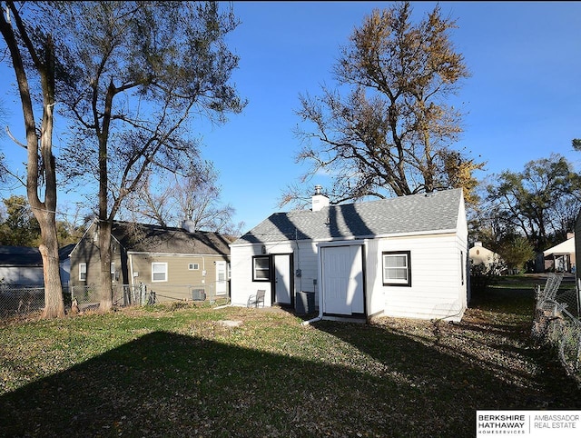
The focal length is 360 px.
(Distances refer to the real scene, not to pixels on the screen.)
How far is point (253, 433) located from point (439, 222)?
9642 millimetres

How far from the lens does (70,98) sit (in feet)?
45.6

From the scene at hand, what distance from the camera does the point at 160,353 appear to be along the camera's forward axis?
759 centimetres

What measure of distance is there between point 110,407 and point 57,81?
12.9m

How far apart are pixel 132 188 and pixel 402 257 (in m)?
11.0

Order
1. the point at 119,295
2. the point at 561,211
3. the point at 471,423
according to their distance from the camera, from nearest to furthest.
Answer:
the point at 471,423, the point at 119,295, the point at 561,211

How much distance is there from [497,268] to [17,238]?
50996 mm

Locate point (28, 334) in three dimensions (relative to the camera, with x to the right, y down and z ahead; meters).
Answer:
(-6.68, 2.95, 9.23)

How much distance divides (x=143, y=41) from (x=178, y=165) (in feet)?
17.0

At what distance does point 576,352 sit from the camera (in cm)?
623

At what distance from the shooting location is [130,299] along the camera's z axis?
1911 cm

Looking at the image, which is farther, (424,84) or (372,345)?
(424,84)

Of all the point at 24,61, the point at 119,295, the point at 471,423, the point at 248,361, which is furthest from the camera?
the point at 119,295

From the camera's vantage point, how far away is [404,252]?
12.2 metres

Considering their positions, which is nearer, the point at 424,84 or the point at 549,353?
the point at 549,353

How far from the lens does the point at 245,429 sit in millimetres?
4332

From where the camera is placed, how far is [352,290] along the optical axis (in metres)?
11.3

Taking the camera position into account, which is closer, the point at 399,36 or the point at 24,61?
the point at 24,61

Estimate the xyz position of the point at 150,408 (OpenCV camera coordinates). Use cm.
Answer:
(-192, 259, 495)

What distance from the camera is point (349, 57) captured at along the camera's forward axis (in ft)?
78.6

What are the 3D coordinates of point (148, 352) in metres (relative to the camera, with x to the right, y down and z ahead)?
(-3.01, 2.82, 7.67)

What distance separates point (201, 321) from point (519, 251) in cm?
4148

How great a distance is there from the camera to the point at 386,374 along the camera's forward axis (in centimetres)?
614
